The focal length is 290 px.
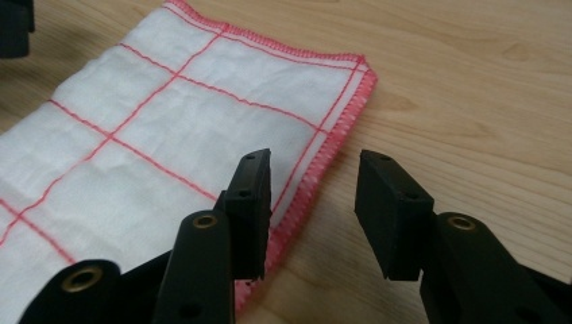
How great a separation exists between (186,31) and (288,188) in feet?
0.367

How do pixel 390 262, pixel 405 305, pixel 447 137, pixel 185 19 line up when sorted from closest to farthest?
pixel 390 262 < pixel 405 305 < pixel 447 137 < pixel 185 19

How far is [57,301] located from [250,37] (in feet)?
0.483

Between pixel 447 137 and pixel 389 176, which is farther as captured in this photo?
pixel 447 137

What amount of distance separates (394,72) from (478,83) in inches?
1.61

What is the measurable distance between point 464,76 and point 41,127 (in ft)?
0.680

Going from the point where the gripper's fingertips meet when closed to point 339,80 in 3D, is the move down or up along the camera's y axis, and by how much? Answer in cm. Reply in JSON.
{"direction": "up", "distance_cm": 4.7}

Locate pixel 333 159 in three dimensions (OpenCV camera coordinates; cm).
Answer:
(2.2, -0.1, 13.0)

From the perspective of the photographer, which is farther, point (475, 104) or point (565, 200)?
point (475, 104)

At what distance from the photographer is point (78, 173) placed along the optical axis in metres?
0.123

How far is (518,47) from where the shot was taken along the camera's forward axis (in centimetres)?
15.5

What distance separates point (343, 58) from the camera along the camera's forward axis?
0.144 m

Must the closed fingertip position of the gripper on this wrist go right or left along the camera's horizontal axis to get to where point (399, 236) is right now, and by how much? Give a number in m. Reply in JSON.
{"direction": "right", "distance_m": 0.019}

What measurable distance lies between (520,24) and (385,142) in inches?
4.49

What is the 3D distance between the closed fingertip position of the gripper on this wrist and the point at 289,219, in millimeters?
16

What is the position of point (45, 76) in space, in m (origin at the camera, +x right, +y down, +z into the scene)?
(-0.139, -0.050, 0.168)

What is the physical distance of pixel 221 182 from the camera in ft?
0.386

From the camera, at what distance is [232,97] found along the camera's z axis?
0.456ft

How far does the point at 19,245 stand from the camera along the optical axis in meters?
0.110

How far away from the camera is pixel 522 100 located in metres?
0.139

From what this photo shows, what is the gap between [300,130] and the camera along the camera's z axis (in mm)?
127

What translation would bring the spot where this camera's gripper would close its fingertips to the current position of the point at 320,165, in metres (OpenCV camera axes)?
(0.005, -0.007, 0.007)

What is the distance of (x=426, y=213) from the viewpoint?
69 mm

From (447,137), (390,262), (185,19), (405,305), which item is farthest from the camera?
(185,19)

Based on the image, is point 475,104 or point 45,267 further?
point 475,104

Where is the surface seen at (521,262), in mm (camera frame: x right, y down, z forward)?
(86, 36, 106)

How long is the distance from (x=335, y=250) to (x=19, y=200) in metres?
0.128
